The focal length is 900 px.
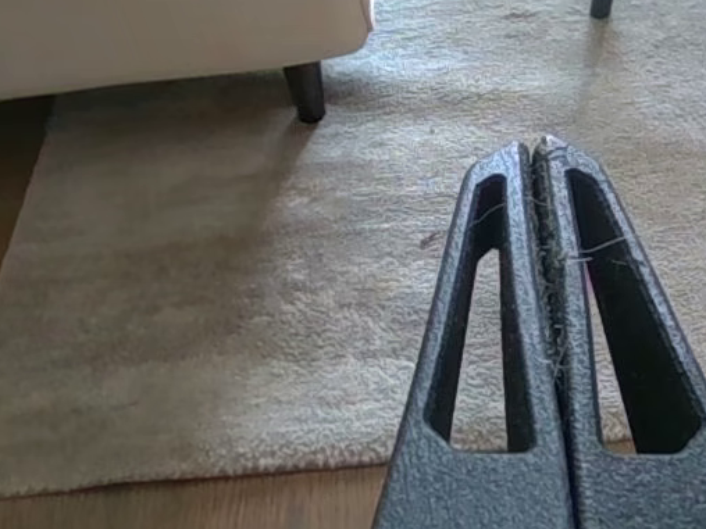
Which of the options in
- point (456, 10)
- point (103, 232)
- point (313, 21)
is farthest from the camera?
point (456, 10)

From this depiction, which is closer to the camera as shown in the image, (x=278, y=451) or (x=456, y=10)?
(x=278, y=451)

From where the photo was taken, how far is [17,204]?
1.098 meters

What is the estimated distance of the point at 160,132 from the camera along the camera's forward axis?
3.676 feet

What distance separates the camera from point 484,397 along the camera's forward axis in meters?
0.806

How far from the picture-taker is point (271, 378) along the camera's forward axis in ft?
2.899

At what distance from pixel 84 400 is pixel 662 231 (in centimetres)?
60.1

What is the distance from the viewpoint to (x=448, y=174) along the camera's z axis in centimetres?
97.9

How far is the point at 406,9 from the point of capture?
3.908 feet

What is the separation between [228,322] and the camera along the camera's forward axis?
932mm

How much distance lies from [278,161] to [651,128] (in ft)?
1.425

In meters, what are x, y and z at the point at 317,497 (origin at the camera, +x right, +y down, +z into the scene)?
(-0.029, 0.206, 0.812)

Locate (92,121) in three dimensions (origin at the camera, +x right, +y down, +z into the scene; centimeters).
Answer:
(-32.2, -18.0, 115.6)

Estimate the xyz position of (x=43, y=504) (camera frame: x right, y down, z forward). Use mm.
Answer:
(-276, 217, 863)

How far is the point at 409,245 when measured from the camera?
94.8cm

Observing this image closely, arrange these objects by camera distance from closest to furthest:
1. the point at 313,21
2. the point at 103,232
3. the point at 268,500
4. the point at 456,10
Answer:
the point at 268,500
the point at 313,21
the point at 103,232
the point at 456,10

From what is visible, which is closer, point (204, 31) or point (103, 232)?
point (204, 31)

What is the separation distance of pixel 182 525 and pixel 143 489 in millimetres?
54

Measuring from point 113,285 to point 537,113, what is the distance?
1.680ft

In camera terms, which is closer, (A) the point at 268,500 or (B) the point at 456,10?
(A) the point at 268,500

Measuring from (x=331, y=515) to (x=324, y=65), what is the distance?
1.914 ft

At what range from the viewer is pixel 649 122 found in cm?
99.2

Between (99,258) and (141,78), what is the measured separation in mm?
203
